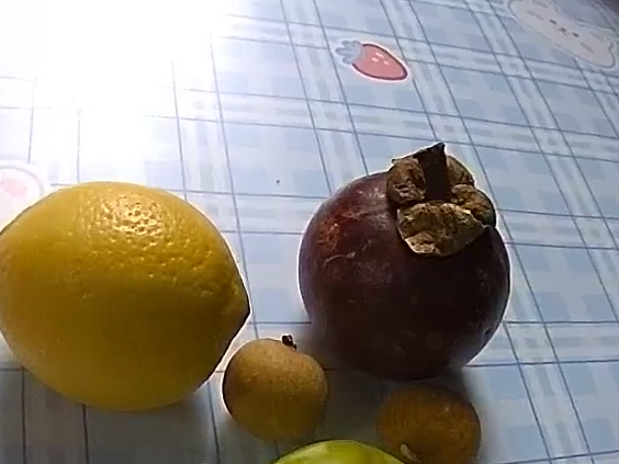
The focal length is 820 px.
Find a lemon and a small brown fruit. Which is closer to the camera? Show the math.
Lemon: pixel (120, 298), depth ≈ 17.4 cm
Small brown fruit: pixel (272, 388), depth ≈ 20.5 cm
Comparison: 17.4 < 20.5
Closer to the camera: lemon
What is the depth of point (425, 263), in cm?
20.5
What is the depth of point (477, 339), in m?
0.220
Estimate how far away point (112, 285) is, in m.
0.173
